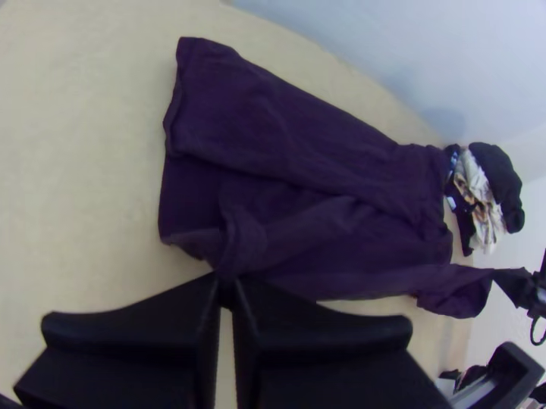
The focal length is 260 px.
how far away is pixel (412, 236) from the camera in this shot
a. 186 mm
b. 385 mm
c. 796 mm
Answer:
b. 385 mm
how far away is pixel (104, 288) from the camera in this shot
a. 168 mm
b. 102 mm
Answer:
a. 168 mm
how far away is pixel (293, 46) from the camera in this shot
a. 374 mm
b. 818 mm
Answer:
a. 374 mm
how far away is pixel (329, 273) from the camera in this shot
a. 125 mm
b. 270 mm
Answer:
b. 270 mm
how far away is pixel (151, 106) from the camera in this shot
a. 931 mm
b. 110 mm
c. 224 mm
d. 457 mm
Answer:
c. 224 mm
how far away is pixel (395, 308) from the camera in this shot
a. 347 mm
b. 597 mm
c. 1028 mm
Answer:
a. 347 mm
